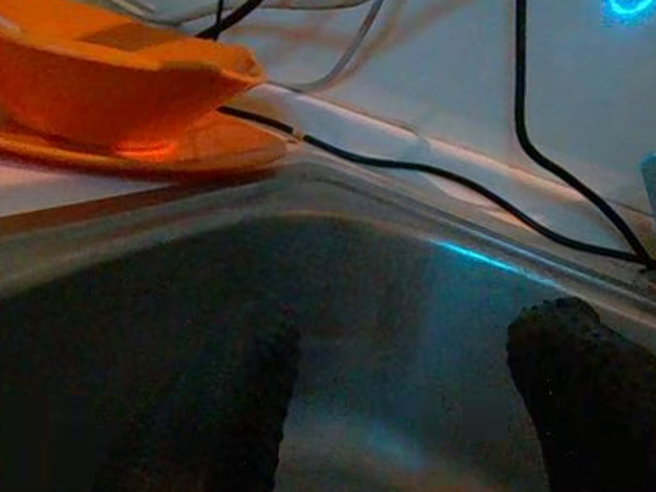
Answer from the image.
| depth at the spot at pixel (399, 96) | 442 mm |
| nearer item, the spot at pixel (17, 60) vs the spot at pixel (210, 58) | The spot at pixel (17, 60) |
| depth of the spot at pixel (348, 141) | 460 mm |
| the spot at pixel (501, 307) range from camera | 347 mm |
| the spot at pixel (164, 456) distance from lens | 61 mm |
| the spot at pixel (378, 369) depth estimate | 374 mm |
